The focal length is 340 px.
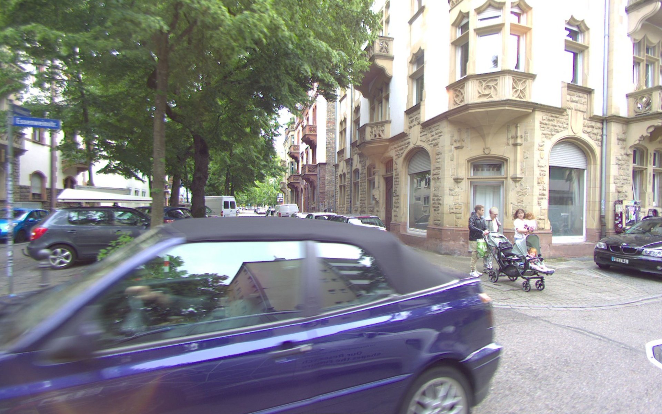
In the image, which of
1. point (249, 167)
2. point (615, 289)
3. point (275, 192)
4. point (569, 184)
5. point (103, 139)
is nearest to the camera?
point (615, 289)

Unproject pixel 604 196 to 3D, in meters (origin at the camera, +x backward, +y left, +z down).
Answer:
(-11.49, -9.18, -0.43)

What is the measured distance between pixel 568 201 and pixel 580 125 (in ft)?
9.32

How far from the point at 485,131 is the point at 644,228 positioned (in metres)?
5.26

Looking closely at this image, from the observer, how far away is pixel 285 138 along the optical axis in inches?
2232

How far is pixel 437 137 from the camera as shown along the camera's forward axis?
1171 centimetres

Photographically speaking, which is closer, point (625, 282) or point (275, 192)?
point (625, 282)

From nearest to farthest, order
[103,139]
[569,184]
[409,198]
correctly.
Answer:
1. [103,139]
2. [569,184]
3. [409,198]

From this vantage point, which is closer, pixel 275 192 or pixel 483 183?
pixel 483 183

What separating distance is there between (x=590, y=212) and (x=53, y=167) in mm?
31872

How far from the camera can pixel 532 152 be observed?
10.4m

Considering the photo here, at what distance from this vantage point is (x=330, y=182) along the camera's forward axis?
31.2 metres

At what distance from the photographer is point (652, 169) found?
42.9 ft

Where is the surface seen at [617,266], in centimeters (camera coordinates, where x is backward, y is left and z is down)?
(-915, -765, 148)

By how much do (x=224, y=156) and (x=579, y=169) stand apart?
26408 mm

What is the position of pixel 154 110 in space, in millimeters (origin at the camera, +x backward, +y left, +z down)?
(-7622, 4019, -2143)

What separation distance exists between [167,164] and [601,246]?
18.8 metres

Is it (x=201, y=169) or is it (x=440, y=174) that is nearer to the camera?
(x=440, y=174)

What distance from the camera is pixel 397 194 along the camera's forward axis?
14861mm

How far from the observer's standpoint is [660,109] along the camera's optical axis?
11.2m

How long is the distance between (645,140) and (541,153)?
5.35 m

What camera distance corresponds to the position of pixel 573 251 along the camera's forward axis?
11.2 m

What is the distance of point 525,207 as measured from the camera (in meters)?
10.4
